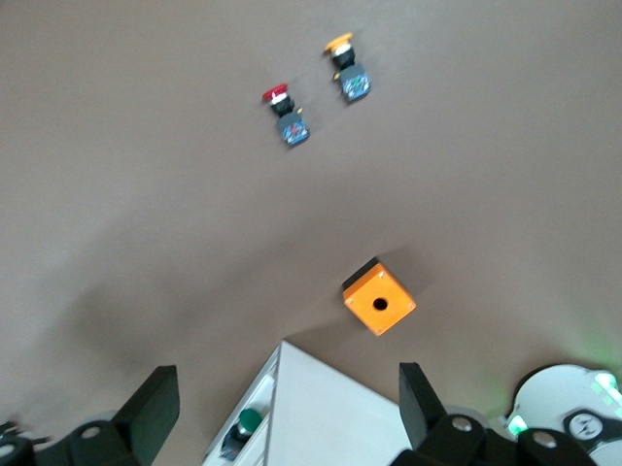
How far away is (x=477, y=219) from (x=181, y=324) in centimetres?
50.0

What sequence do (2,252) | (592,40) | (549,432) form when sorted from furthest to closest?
(2,252)
(592,40)
(549,432)

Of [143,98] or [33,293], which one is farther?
[33,293]

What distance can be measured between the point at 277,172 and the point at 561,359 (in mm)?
568

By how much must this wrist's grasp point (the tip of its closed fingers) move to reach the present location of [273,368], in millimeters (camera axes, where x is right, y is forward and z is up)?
(-49, 403, -143)

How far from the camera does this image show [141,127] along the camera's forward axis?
53.3cm

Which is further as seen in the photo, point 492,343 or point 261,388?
point 492,343

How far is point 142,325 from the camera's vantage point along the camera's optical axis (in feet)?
2.042

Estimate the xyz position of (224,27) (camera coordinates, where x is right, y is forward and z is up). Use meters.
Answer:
(-0.117, 0.495, 0.275)

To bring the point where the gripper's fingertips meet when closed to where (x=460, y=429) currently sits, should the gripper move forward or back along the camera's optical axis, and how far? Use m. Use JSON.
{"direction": "back", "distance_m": 0.062}

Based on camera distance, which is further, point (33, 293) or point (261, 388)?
point (33, 293)

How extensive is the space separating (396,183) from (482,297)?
0.781 feet

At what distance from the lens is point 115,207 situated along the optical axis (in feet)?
1.858

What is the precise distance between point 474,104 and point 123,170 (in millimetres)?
511

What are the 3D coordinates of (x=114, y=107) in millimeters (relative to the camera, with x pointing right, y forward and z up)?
(-281, 526, 180)

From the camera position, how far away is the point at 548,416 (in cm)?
58.0

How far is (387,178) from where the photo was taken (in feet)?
1.803

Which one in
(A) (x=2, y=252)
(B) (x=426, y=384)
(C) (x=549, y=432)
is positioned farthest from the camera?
(A) (x=2, y=252)

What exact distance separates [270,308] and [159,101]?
13.78 inches

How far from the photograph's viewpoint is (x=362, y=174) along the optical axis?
0.549m

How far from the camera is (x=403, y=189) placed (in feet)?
1.819

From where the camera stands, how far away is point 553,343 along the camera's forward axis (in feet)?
2.045

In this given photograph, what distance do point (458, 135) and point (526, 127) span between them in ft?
0.315

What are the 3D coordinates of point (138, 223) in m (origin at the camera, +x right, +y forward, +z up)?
(-0.268, 0.573, 0.017)

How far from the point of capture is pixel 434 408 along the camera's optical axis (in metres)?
0.115

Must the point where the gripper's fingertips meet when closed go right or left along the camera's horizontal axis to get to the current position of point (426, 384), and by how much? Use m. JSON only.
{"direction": "right", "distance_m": 0.050}

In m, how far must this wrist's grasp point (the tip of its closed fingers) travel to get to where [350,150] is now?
0.421
